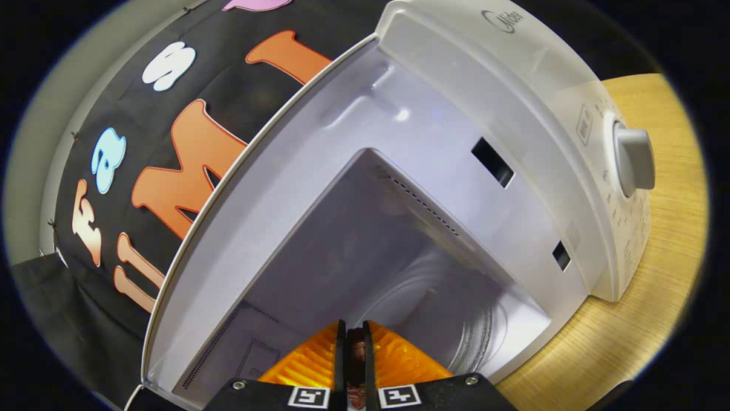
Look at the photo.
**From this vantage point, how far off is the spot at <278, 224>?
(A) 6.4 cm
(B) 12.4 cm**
(A) 6.4 cm

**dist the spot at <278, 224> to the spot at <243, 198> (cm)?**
1.4 cm.

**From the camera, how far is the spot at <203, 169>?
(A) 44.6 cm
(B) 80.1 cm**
(A) 44.6 cm

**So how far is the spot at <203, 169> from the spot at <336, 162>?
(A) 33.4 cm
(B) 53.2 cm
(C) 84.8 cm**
(B) 53.2 cm

